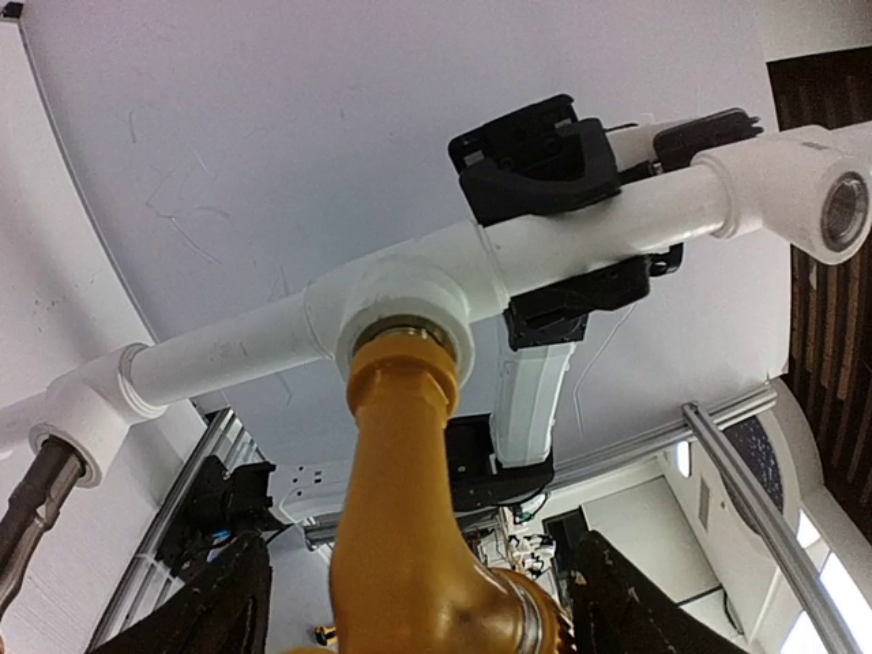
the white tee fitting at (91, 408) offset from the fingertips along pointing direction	0.060m
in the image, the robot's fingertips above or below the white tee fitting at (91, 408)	below
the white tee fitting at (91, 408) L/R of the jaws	left
